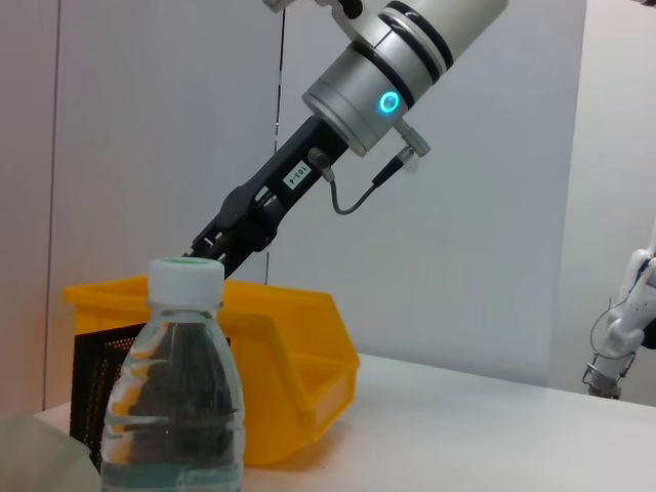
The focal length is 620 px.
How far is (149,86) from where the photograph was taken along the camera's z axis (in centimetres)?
66.8

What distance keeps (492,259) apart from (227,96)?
0.408 meters

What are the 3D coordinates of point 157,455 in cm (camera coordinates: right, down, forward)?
(-6.5, 8.3, 25.1)

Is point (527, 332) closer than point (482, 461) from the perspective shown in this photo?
No

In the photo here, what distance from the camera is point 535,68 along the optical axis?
803mm

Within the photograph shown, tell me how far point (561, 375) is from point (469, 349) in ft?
6.485

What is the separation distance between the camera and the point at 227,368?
0.274 meters

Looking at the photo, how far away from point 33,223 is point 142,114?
7.07 inches

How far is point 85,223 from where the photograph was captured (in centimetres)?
60.2

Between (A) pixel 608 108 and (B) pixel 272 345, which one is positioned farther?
(A) pixel 608 108

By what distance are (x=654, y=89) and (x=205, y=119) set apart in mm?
2254

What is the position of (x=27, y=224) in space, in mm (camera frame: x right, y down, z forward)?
(-251, -21, 539)

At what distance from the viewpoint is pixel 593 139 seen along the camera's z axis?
8.320 ft

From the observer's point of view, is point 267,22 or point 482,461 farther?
point 267,22

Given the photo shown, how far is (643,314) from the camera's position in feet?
6.022

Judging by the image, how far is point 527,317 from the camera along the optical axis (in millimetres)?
821

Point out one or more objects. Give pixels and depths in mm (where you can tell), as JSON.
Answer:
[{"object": "yellow trash can", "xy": [291, 359]}, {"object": "bottle", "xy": [174, 390], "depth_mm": 257}]

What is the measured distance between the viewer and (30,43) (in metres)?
0.527
